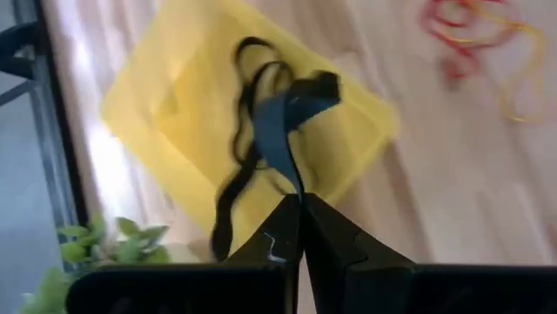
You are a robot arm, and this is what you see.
Question: For the spot at 168,155 and the spot at 463,60, whose distance to the camera is larger?
Options: the spot at 463,60 | the spot at 168,155
Answer: the spot at 168,155

Question: How far does the camera sit from the spot at 92,210?
Options: 188 mm | 562 mm | 271 mm | 390 mm
Answer: 390 mm

Question: What's the camera's distance to the spot at 354,37?
Options: 285 mm | 150 mm
Answer: 285 mm

Question: What's the camera depth reading for the spot at 299,156?
Options: 186 mm | 301 mm | 487 mm | 790 mm
Answer: 301 mm

Question: which one is more distant the spot at 28,22 or the spot at 336,235
Options: the spot at 28,22 | the spot at 336,235
Answer: the spot at 28,22

